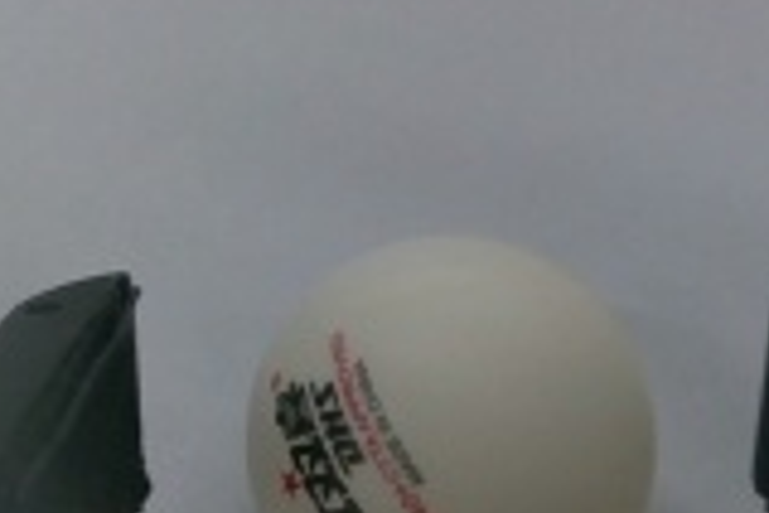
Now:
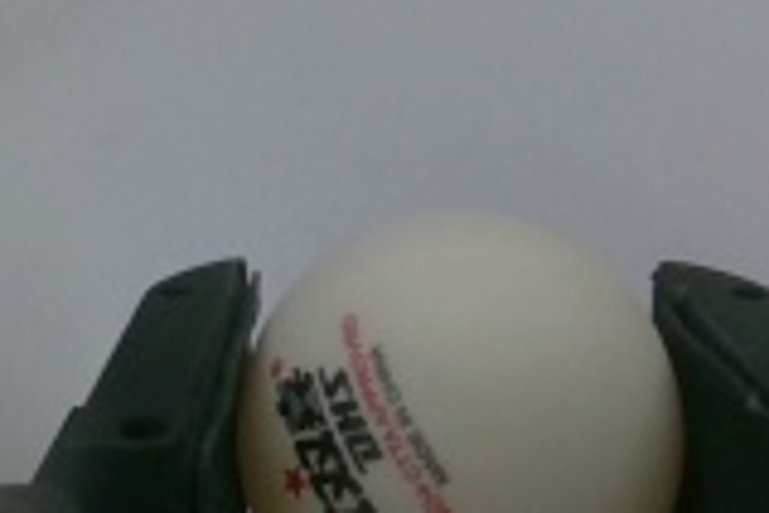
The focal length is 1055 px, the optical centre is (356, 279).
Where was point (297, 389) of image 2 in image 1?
on the gripper
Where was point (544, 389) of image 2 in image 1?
moved
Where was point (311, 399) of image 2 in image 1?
on the gripper
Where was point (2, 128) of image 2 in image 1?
out of view
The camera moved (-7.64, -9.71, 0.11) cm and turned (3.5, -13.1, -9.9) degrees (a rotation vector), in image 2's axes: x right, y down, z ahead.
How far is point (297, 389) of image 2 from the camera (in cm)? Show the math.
Match in image 1: it moves with the camera, so can't triangulate
Depth ≈ 8.5 cm
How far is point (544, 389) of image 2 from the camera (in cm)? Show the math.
Match in image 1: it moved, so can't triangulate
Depth ≈ 7.8 cm
